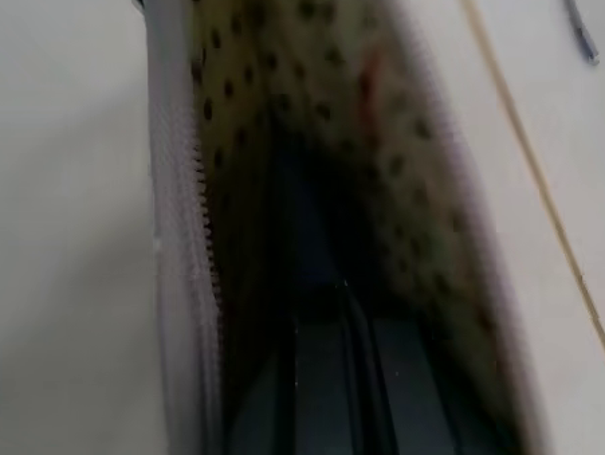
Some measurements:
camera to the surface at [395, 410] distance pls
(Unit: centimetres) Around 6.4 cm.
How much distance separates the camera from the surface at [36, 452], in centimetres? Around 13.9 cm.
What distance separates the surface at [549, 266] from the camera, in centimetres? Around 25.5 cm.
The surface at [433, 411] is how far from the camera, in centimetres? Around 6.4 cm.
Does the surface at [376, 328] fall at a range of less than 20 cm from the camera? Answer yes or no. Yes.
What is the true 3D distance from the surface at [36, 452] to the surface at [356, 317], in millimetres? Around 110 mm.
